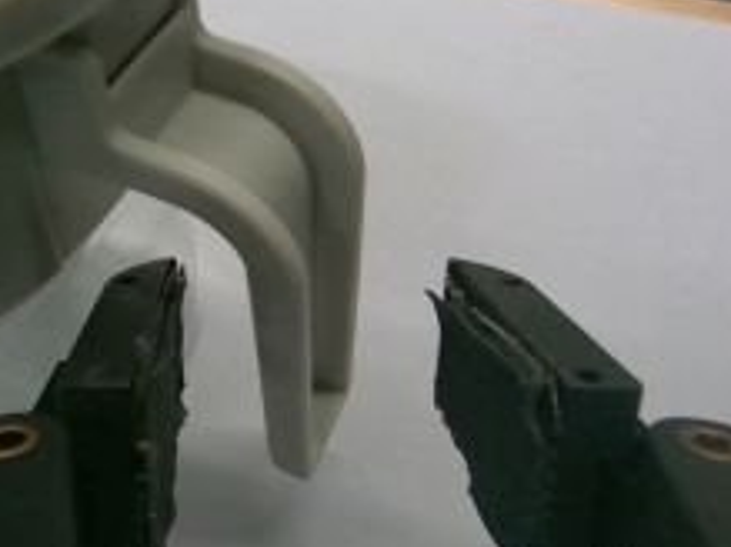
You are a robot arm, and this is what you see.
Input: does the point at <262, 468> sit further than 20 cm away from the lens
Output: No.
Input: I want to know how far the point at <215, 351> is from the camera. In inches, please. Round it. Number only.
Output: 7
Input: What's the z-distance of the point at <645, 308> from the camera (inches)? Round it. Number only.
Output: 8
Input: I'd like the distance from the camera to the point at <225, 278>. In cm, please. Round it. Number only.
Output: 18
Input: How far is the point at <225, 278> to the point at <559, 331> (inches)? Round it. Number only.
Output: 4
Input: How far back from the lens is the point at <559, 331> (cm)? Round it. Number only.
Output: 9
